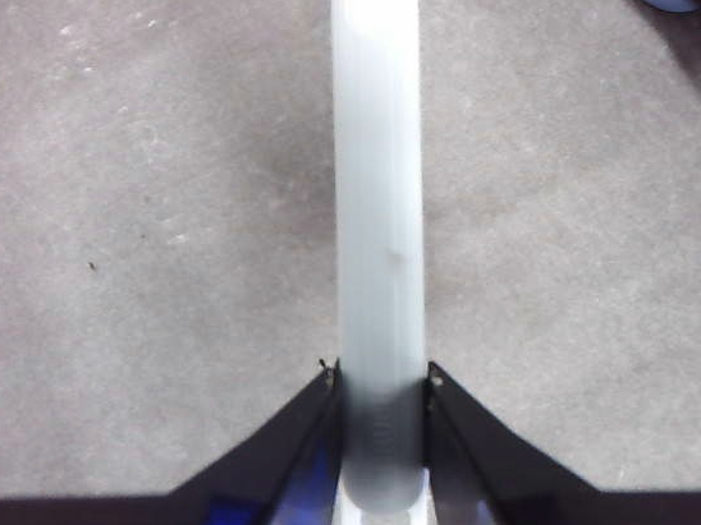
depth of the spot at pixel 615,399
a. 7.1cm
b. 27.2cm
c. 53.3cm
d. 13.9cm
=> b. 27.2cm
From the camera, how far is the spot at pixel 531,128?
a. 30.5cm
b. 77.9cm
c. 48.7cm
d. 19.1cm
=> a. 30.5cm
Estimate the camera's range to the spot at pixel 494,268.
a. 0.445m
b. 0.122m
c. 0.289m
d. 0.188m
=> c. 0.289m
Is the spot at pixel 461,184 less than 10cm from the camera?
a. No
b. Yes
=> a. No
